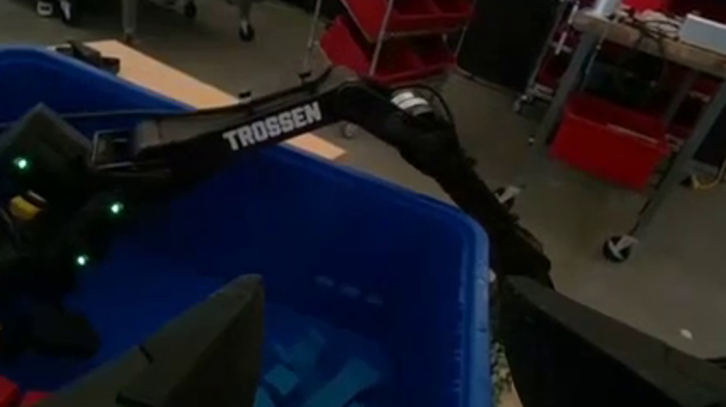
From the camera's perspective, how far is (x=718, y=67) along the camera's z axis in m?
2.171

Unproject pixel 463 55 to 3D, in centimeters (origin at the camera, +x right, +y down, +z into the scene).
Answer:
(75.6, -112.6, 424.9)

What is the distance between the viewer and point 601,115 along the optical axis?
2.680m

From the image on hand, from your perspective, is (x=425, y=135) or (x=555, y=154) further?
(x=555, y=154)

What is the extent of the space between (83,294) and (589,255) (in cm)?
244.8

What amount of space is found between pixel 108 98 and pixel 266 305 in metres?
0.302

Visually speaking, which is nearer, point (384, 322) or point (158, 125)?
point (158, 125)

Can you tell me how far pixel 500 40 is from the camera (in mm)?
4120

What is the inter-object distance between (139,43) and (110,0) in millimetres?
755

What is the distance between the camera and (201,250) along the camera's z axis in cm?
66.5

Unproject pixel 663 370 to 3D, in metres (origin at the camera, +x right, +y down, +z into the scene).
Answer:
(0.038, 0.021, 0.071)

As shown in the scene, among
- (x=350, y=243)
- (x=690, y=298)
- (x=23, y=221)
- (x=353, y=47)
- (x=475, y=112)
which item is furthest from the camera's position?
(x=475, y=112)

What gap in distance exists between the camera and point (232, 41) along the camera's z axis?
3.700 metres

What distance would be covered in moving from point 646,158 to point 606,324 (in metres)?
2.824

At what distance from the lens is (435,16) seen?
3.196 metres

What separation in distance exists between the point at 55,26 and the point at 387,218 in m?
3.367

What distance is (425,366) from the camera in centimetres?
50.9

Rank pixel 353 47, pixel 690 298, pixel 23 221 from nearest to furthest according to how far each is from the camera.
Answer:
pixel 23 221, pixel 690 298, pixel 353 47

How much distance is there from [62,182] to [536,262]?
21.17 inches

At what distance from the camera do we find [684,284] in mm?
2613

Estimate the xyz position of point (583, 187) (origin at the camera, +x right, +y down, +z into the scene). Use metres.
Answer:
(1.291, -0.096, 3.316)

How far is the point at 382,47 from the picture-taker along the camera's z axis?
10.263 ft

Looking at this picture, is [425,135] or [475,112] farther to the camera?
[475,112]
